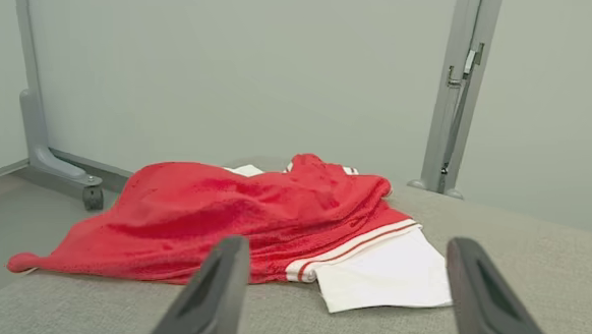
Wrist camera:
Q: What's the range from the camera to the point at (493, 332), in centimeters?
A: 7.4 centimeters
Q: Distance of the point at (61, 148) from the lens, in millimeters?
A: 1157 millimeters
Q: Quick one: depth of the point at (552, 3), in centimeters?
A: 70.2 centimeters
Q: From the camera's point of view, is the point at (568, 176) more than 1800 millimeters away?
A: No
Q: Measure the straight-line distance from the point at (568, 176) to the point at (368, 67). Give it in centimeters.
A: 36.1 centimeters
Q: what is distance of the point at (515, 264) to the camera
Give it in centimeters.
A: 39.7 centimeters
